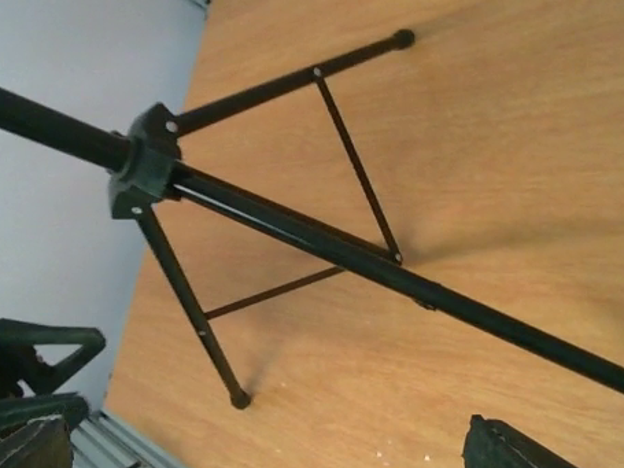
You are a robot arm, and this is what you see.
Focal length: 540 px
Work out how far the spot at (531,74) is from the camera's viewpoint. (Unit: millimetres) Return JSON.
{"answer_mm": 425}

Find the distance between the spot at (217,310) and the camera. (Unit: millimetres) Return JSON.
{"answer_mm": 611}

Is the spot at (87,21) less than 2000 millimeters from the camera? Return JSON.
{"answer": true}

Depth reading at the spot at (545,70) (millimetres)? Return JSON.
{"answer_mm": 419}

Checking: how far is the spot at (549,137) from my camera right now (millimetres)? Return JSON.
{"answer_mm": 401}

between the spot at (383,406) and the spot at (428,290) which is further from camera
Return JSON.
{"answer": "spot at (383,406)"}

What's the length of the vector from the spot at (428,290) to the spot at (549,137) (millimetres)? Return JSON.
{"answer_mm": 188}

